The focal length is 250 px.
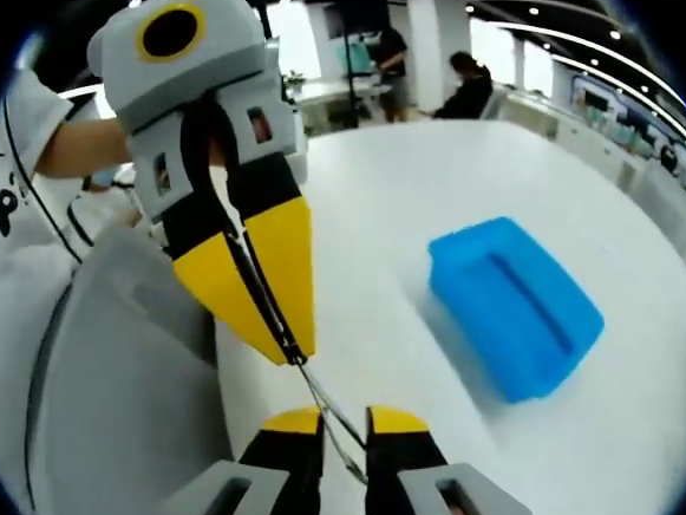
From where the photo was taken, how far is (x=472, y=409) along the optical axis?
15.8 cm

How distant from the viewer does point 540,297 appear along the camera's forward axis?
0.690 ft

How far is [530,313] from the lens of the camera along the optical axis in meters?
0.208

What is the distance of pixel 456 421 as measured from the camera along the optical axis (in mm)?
154

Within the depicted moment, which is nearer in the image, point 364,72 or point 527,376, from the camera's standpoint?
point 527,376

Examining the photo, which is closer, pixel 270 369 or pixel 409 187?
pixel 270 369

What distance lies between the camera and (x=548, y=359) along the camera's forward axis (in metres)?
0.169

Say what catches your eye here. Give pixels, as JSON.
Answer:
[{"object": "tweezers", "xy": [327, 415]}]

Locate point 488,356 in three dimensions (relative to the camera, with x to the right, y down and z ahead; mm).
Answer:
(126, 82, 178)

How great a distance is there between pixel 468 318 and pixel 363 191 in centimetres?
28.1

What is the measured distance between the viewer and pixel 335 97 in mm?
1743

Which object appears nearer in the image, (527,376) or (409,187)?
(527,376)

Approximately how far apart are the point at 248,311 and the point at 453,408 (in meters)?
0.181

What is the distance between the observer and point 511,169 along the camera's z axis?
45.5 centimetres

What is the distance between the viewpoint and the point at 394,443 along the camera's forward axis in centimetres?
6.4

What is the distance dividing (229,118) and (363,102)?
2.217 m

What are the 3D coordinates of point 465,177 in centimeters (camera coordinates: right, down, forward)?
(23.4, -15.9, 42.5)

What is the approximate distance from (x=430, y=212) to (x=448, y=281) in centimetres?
16.7
